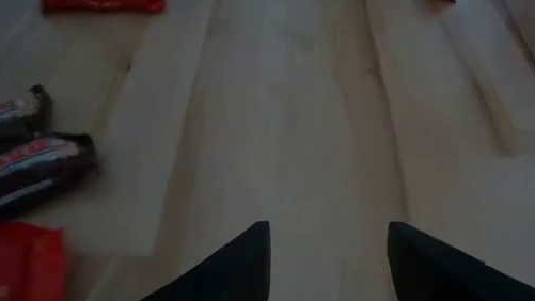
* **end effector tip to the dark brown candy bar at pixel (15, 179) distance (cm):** 16.0
